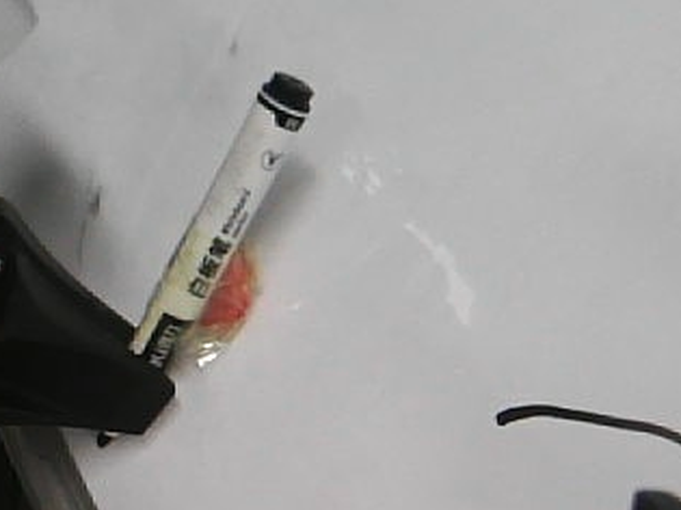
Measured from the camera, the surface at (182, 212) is 35.5 centimeters away.
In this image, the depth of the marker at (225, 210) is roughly 31.2 centimeters.
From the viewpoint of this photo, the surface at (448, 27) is 32.2 centimeters away.
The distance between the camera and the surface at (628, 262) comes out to 27.4 centimeters.
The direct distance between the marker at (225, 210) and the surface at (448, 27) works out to 8.7 centimeters.
